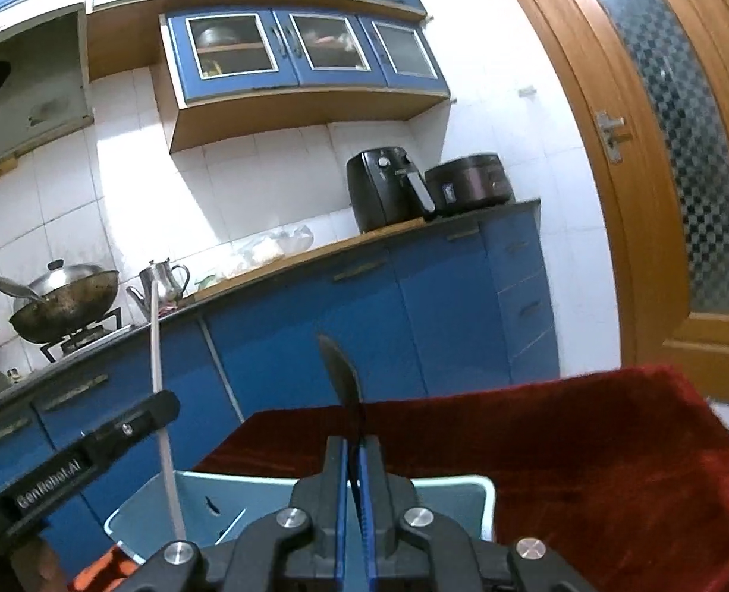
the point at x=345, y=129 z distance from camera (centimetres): 142.6
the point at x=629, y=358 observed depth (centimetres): 110.7
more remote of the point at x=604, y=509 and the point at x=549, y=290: point at x=549, y=290
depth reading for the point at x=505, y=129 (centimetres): 126.8
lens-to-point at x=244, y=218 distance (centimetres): 118.4
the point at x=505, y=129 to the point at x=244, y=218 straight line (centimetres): 104.5
